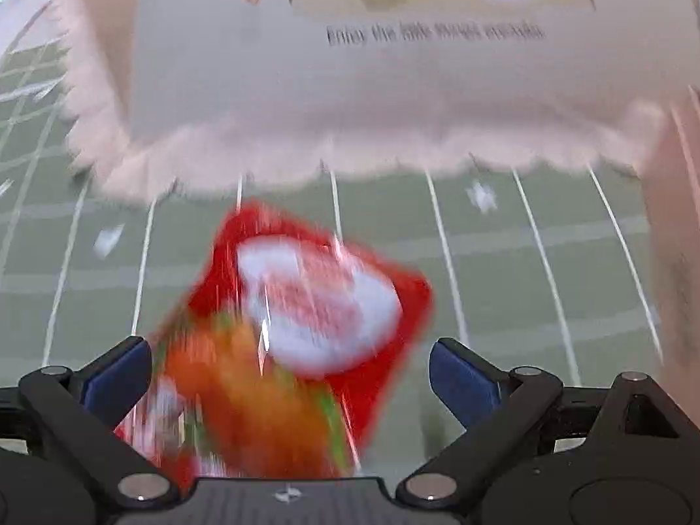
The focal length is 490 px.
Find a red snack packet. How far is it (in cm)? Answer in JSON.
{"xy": [280, 354], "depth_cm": 16.6}
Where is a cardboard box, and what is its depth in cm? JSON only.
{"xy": [687, 284], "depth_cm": 16.0}
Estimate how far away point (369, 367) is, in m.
0.168
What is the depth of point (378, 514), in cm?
5.0
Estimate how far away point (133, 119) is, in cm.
26.1
